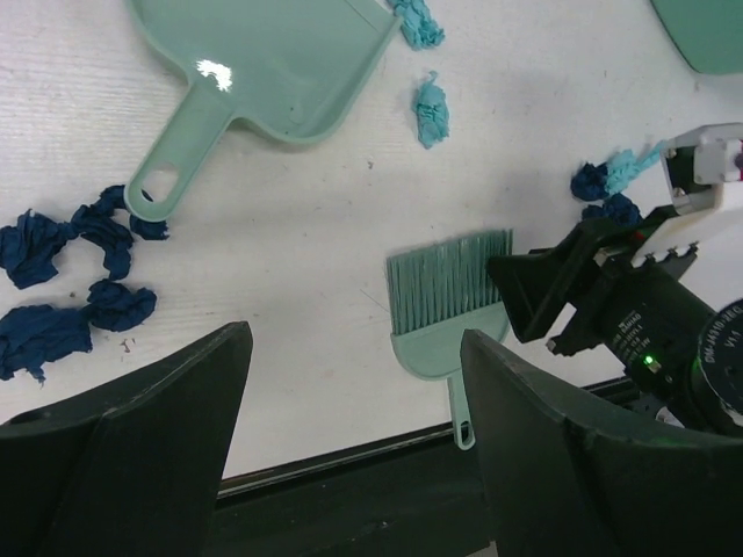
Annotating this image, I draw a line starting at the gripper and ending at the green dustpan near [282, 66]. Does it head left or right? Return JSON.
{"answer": "left"}
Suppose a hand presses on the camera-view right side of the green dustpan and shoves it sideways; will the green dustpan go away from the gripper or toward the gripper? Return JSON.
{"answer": "away from the gripper"}
